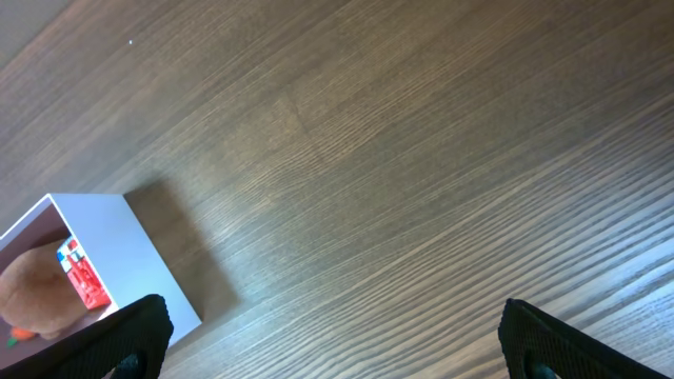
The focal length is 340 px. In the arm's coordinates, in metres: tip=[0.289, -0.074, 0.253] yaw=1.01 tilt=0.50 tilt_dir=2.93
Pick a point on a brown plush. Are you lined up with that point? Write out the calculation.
Brown plush: at (43, 306)
Spot straight below the gripper: (382, 233)
Error right in the picture: about -0.351 m
Error up in the picture: about -0.081 m
Picture right, in the arm's axes = (cos(yaw), sin(yaw)) = (cos(1.01), sin(1.01)) = (0.532, 0.847)
Picture up, in the arm's axes = (-sin(yaw), cos(yaw)) = (-0.847, 0.532)
Move = error right * picture right + error up * picture up = -0.351 * (0.532, 0.847) + (-0.081) * (-0.847, 0.532) = (-0.118, -0.340) m
Target = tip + move = (0.289, -0.074) + (-0.118, -0.340) = (0.171, -0.414) m
Distance to move = sqrt((-0.118)^2 + (-0.340)^2) = 0.360 m
Lined up (within 0.02 m)? 0.360 >= 0.02, so no
